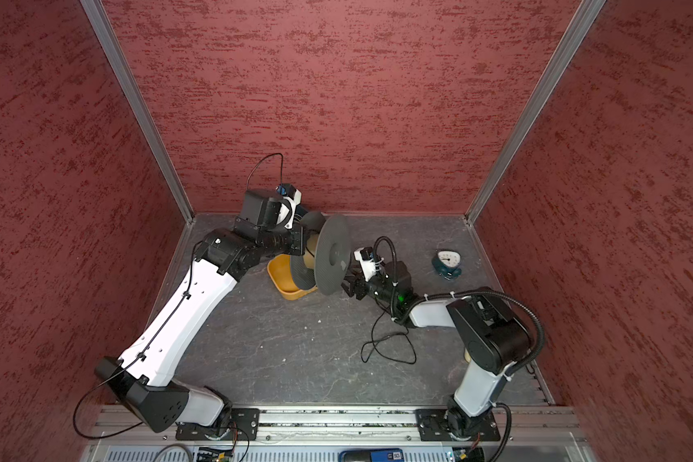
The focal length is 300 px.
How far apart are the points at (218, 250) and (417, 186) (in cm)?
90.8
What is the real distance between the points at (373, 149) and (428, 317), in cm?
61.2
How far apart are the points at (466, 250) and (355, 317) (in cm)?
52.6
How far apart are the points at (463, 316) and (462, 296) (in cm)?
6.0
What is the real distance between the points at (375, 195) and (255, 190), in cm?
75.1
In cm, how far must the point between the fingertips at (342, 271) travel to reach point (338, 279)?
3.9
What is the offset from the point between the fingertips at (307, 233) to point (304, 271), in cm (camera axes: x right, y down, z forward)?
-0.8, 9.2, 0.6
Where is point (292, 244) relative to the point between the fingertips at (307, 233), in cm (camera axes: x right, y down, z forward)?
-2.7, 2.4, -9.5
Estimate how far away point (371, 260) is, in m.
0.81
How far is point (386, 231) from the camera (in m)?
1.20
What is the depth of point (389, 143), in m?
1.00
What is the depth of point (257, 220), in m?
0.50
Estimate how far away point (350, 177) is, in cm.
113.0
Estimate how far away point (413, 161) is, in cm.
106.8
